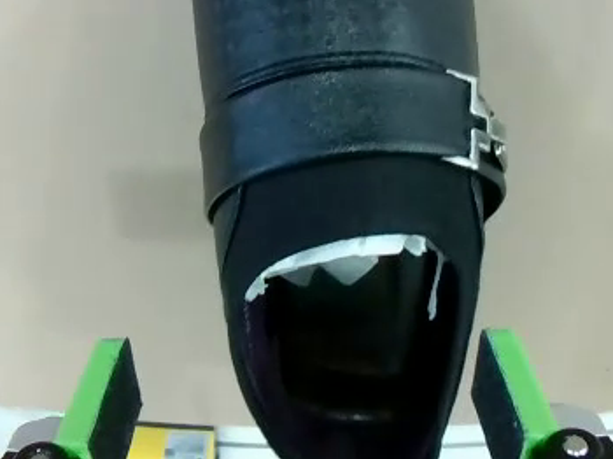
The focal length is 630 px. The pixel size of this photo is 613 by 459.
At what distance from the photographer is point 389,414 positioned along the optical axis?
0.599 feet

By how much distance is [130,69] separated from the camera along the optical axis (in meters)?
0.22

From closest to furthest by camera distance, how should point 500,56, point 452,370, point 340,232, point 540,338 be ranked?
1. point 340,232
2. point 452,370
3. point 500,56
4. point 540,338

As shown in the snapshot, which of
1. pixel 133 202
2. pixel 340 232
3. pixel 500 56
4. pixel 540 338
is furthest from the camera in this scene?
pixel 540 338

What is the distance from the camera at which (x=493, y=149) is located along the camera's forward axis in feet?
0.50

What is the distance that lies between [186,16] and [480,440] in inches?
16.11

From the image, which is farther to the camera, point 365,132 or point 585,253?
point 585,253

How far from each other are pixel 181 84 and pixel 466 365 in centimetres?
17.3

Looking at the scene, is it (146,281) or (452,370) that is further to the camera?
(146,281)

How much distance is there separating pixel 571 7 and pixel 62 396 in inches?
11.15

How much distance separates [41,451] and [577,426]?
3.59 inches

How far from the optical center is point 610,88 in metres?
0.22

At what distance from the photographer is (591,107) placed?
22.6 centimetres

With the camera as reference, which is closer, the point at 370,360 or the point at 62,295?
the point at 370,360

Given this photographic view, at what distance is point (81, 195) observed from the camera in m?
0.24

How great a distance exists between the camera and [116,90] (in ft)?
0.73

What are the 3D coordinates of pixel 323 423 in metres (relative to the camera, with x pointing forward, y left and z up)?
(0.181, -0.005, -0.057)

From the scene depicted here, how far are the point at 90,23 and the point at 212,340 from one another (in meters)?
0.14

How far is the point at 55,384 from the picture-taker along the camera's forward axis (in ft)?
0.94

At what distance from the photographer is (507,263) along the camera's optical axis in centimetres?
25.6

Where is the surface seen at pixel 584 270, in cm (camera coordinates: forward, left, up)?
(25.9, -12.0, -2.0)

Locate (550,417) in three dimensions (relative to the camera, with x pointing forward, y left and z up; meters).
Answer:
(0.103, -0.042, -0.034)

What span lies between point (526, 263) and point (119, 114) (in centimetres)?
17.4
